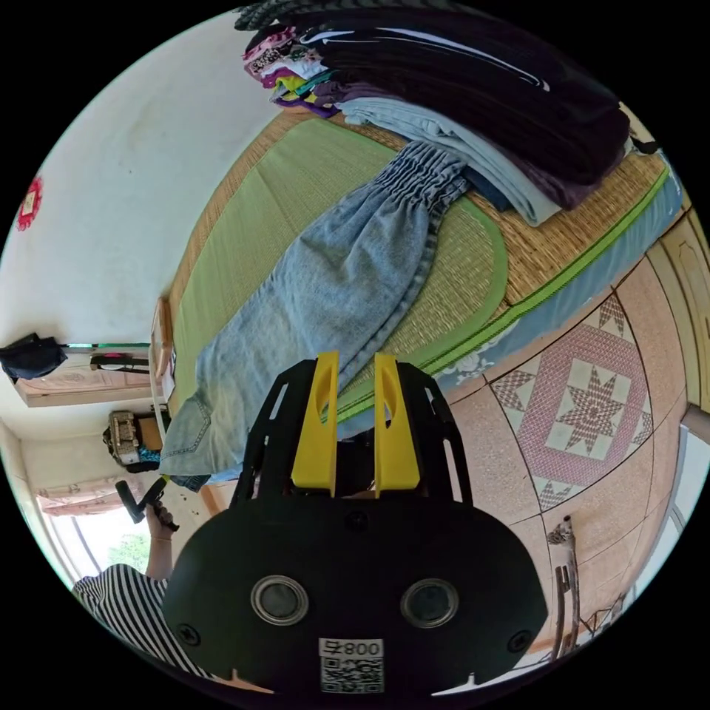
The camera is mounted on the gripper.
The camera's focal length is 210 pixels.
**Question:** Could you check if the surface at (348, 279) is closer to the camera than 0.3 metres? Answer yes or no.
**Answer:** Yes.

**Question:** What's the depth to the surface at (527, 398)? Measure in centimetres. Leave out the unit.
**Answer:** 52

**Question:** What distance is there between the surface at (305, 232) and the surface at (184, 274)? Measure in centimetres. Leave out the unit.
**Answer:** 72

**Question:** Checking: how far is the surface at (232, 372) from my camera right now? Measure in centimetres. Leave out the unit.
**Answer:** 36

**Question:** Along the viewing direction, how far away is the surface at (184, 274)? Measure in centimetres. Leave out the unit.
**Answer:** 60

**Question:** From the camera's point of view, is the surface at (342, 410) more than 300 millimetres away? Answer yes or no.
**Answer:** No.

